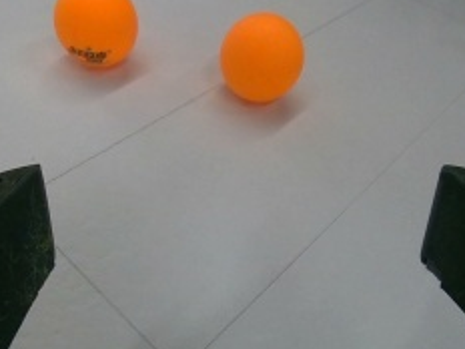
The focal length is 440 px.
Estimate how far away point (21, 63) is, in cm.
22.0
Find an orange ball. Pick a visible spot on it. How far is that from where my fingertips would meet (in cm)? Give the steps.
Where the fingertips would meet: at (229, 206), depth ≈ 10.8 cm
Orange ball: at (97, 23), depth ≈ 19.8 cm
Forward = object depth − fingertip depth = 19.8 − 10.8 = 9.0 cm
Right of the fingertips ≈ -5.6 cm
Down from the fingertips ≈ -8.8 cm
Straight-line distance = √(forward² + right² + down²) = √(9.0² + (-5.6)² + (-8.8)²) = 13.8 cm
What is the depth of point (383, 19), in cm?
29.3
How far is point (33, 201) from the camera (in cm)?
8.7
